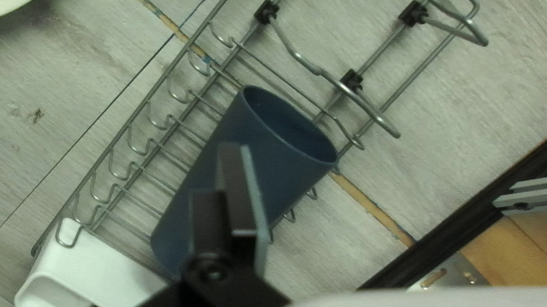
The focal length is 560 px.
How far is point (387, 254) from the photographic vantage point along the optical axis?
555mm

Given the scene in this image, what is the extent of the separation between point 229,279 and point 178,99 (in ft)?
1.228

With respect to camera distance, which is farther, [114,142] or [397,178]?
[397,178]

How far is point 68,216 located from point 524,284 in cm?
44.2

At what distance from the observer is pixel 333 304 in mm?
81

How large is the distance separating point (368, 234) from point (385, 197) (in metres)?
0.041

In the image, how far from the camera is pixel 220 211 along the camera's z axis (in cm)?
12.7

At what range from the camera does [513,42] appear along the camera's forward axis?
0.486 meters

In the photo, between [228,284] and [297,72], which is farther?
[297,72]

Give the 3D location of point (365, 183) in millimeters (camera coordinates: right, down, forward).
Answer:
(80, 27, 522)

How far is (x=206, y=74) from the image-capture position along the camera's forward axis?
1.506 feet

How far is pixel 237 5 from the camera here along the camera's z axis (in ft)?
1.455

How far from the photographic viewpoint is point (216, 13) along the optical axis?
442 millimetres

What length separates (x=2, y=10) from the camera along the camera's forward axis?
0.402 meters

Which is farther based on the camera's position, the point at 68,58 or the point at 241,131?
the point at 68,58

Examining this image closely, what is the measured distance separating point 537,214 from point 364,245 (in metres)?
0.157

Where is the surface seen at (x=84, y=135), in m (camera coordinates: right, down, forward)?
(-0.163, -0.016, 0.466)

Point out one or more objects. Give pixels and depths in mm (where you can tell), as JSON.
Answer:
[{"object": "white holder", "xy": [48, 289], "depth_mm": 447}, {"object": "cup", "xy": [287, 138]}]
